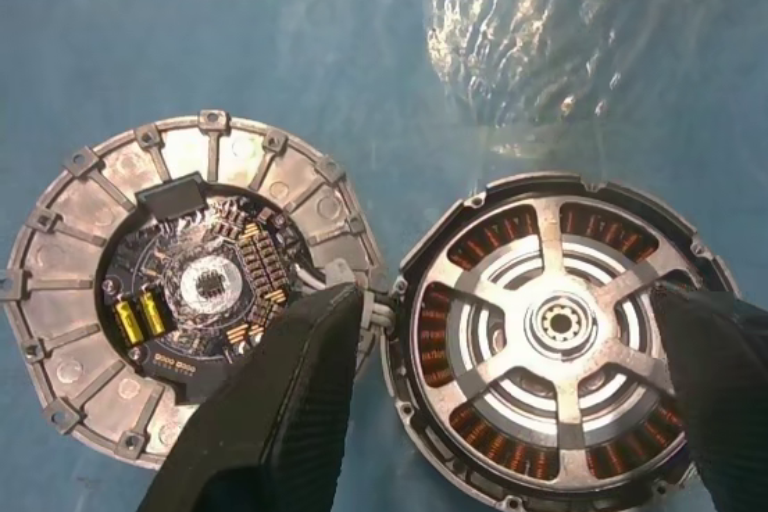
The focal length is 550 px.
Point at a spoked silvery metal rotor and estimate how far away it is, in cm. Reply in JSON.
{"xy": [525, 361], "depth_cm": 14.4}
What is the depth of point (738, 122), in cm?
20.9
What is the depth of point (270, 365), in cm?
7.4
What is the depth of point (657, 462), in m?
0.134
